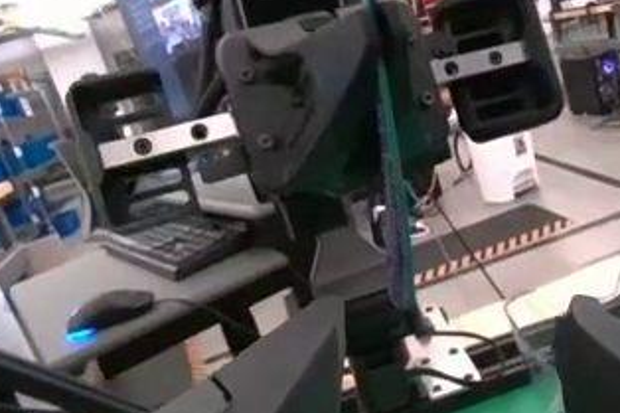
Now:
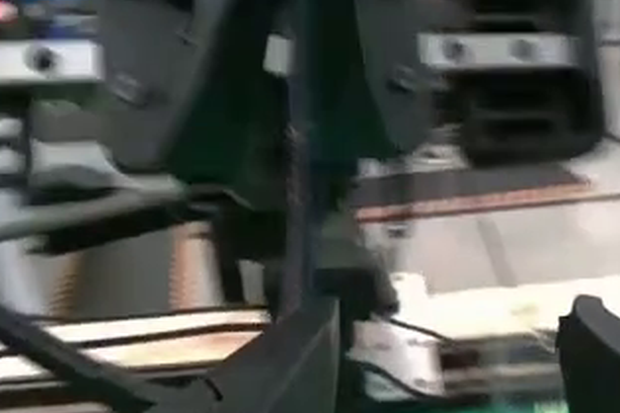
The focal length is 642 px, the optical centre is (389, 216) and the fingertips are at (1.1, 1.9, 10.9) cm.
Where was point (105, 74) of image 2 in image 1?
[239, 133]
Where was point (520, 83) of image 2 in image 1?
[496, 79]
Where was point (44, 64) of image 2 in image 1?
[200, 135]
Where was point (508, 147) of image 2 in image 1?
[493, 123]
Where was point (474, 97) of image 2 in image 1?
[468, 93]
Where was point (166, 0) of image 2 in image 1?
[272, 81]
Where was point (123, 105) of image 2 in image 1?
[259, 151]
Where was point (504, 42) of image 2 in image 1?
[481, 54]
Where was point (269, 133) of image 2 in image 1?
[351, 154]
